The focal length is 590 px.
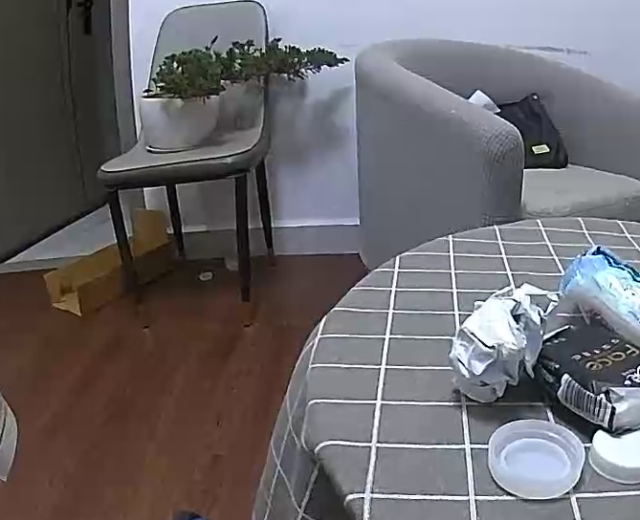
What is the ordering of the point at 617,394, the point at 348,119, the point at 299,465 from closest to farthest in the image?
the point at 617,394 < the point at 299,465 < the point at 348,119

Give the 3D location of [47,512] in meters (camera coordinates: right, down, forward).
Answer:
(-0.514, 0.420, 0.910)

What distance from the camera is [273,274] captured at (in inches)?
70.45

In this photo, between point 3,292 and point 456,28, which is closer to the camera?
point 456,28

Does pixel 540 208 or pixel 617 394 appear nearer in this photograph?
pixel 617 394

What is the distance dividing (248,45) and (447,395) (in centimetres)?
150.0

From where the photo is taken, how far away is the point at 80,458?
3.444 feet

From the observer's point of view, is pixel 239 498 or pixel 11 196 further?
pixel 11 196

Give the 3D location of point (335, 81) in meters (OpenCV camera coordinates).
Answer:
(0.029, -0.542, 1.734)

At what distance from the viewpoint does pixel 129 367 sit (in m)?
1.355

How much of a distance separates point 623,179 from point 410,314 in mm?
1189

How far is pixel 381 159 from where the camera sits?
1.276 metres

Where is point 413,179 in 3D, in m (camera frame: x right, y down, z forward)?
(0.185, -0.166, 1.179)

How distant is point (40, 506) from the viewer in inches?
36.47

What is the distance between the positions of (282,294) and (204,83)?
2.042 ft

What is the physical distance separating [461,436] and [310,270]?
1548 millimetres

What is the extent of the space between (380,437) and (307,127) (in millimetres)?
1623

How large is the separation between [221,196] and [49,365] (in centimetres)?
78.0

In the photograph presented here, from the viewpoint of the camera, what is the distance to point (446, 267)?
0.426 m

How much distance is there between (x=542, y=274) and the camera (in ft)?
1.329

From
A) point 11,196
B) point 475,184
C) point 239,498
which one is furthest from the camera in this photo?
point 11,196

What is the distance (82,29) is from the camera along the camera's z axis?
99.24 inches

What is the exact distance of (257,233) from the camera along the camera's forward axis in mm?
1915
